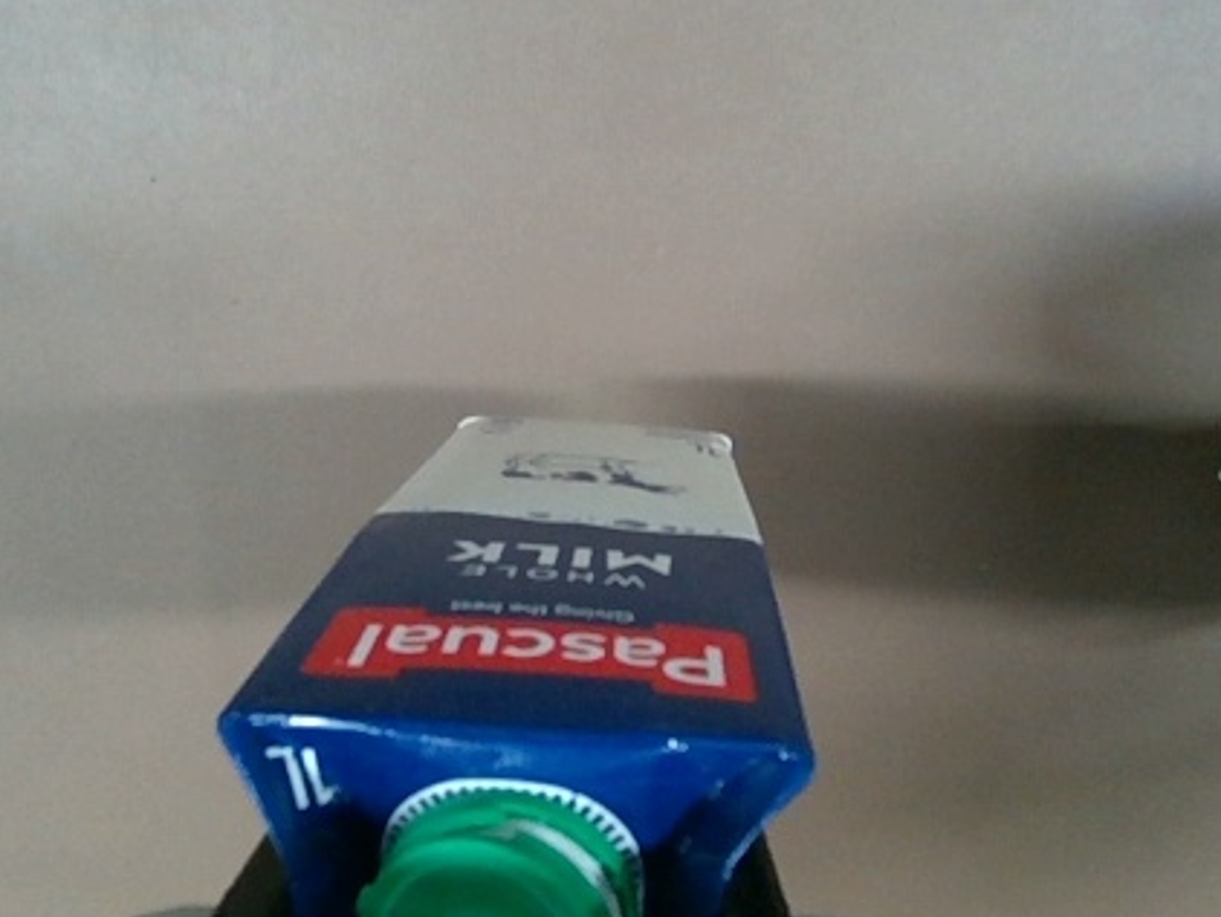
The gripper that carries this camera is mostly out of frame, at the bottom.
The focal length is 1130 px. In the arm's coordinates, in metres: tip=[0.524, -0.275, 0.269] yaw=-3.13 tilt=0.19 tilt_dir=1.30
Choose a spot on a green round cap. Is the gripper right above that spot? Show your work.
Green round cap: at (501, 906)
Where the gripper would land: (520, 896)
Gap right in the picture: about 0.003 m
Gap up in the picture: about 0.026 m
Picture right, in the arm's axes = (cos(yaw), sin(yaw)) = (cos(-3.13), sin(-3.13)) = (-1.000, -0.012)
Picture up, in the arm's axes = (-sin(yaw), cos(yaw)) = (0.012, -1.000)
Move = gap right * picture right + gap up * picture up = 0.003 * (-1.000, -0.012) + 0.026 * (0.012, -1.000) = (-0.003, -0.026) m
Goal = tip + move = (0.524, -0.275) + (-0.003, -0.026) = (0.521, -0.301) m
Distance to move = sqrt((-0.003)^2 + (-0.026)^2) = 0.026 m
Lined up (within 0.02 m)? 0.026 >= 0.02, so no
